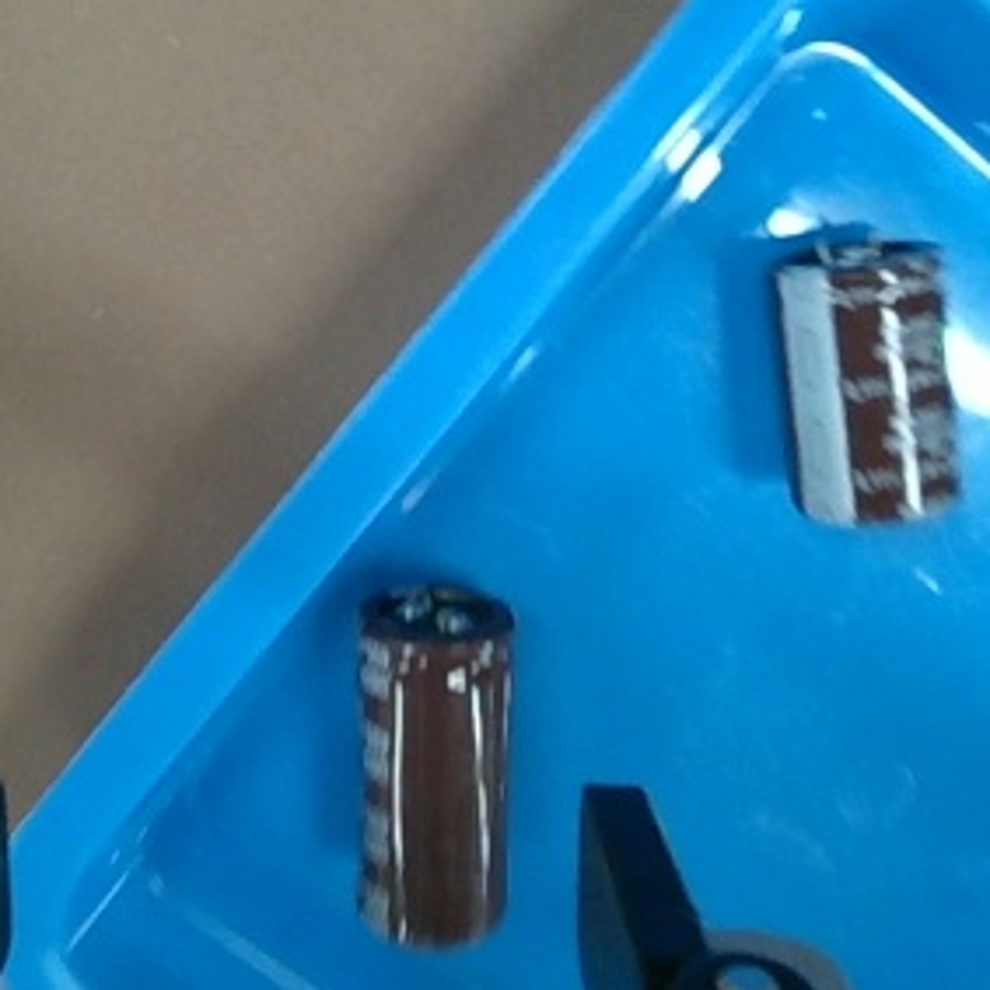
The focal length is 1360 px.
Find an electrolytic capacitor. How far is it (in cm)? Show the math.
Position in the image: (432, 764)
Opposite edges: (435, 585), (435, 949)
Size in pixels = 949 − 585 = 364 px
Actual size ≈ 6.7 cm
Depth = focal length × actual size ÷ size in pixels = 1360 × 6.7 ÷ 364 = 25.0 cm
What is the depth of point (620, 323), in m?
0.26
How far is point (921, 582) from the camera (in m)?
0.27
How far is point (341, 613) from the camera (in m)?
0.27
